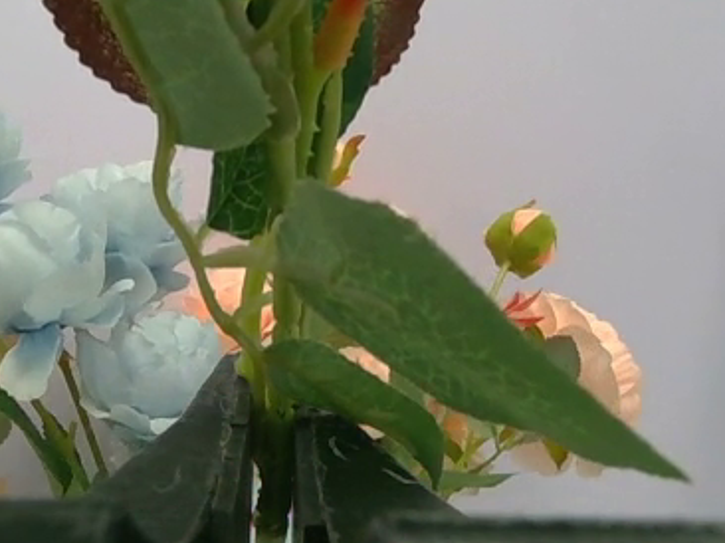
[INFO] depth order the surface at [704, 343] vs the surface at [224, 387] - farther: surface at [704, 343]
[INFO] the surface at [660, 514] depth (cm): 51.2
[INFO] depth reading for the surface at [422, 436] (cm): 10.5
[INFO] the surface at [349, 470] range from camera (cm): 9.1
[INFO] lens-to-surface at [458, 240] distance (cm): 44.1
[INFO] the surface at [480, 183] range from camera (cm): 45.1
